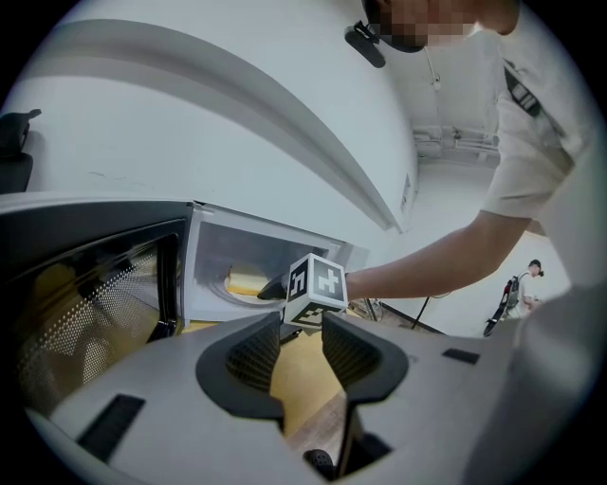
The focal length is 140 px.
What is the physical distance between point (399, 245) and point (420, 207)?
870mm

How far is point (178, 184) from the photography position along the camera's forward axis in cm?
40.2

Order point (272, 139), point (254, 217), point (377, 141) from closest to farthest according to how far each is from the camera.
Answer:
point (254, 217) < point (272, 139) < point (377, 141)

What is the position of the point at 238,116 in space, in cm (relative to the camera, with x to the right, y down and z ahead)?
(-27.5, -53.4, 45.9)

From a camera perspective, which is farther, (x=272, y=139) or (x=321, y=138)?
(x=321, y=138)

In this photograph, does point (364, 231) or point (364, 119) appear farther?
point (364, 231)

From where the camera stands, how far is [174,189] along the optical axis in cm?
39.8

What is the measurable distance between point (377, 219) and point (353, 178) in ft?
2.776

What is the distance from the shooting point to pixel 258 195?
63.3 centimetres

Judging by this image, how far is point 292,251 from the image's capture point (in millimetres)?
500

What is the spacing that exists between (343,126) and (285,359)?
1.022m

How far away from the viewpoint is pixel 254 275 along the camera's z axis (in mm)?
394

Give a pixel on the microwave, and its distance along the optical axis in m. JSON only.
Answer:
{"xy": [213, 254], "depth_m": 0.465}

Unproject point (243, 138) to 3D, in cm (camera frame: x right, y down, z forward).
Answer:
(-25.7, -44.6, 50.7)

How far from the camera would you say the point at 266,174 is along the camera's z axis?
627mm

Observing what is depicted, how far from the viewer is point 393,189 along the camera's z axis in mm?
1429

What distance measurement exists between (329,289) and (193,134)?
2.206ft

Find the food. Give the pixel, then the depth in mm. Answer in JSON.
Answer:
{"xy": [245, 280], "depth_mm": 353}

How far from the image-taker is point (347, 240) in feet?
4.247
